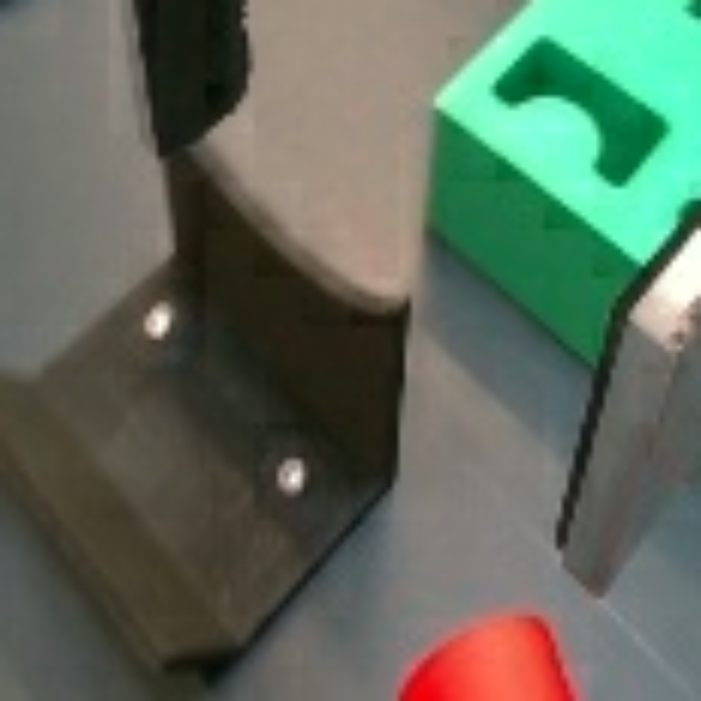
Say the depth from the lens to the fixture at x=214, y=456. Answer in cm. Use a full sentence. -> The fixture at x=214, y=456 appears at a camera distance of 34.2 cm.
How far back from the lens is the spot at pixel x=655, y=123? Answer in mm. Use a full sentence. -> The spot at pixel x=655, y=123 is at a depth of 375 mm.
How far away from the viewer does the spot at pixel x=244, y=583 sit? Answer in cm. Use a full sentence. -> The distance between the lens and the spot at pixel x=244, y=583 is 31.8 cm.
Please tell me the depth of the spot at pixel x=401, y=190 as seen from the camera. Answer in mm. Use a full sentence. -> The spot at pixel x=401, y=190 has a depth from the camera of 422 mm.
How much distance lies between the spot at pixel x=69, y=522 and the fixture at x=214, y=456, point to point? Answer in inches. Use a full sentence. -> The segment joining the spot at pixel x=69, y=522 and the fixture at x=214, y=456 has a length of 2.5 in.
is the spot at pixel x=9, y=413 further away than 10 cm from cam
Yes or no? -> Yes.
